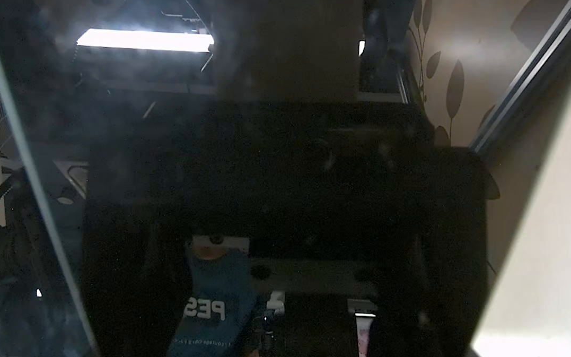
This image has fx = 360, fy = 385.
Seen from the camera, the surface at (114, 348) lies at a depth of 86 millimeters.
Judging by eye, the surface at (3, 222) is 103 millimeters from the camera.
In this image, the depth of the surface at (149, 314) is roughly 103 millimeters.
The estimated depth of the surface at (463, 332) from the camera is 89 millimeters.
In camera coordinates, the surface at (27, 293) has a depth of 108 millimeters.
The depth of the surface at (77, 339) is 113 millimeters.
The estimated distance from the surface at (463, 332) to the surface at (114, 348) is 80 millimeters.
